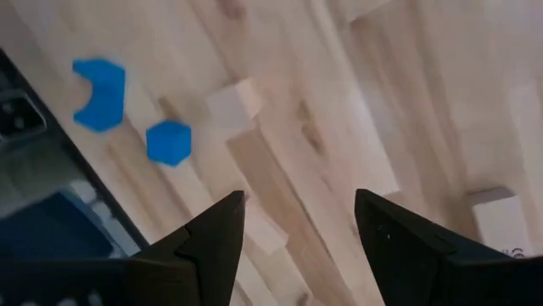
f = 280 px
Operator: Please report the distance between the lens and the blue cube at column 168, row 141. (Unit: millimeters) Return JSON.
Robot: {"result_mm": 247}
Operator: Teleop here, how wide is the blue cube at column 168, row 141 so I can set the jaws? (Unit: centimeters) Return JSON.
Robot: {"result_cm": 4.0}
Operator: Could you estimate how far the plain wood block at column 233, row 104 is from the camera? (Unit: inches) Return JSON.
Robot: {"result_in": 8.4}
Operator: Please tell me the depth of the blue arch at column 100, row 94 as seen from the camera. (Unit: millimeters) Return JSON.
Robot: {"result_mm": 265}
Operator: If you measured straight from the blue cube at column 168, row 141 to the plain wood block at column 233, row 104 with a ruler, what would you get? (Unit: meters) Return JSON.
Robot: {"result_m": 0.077}
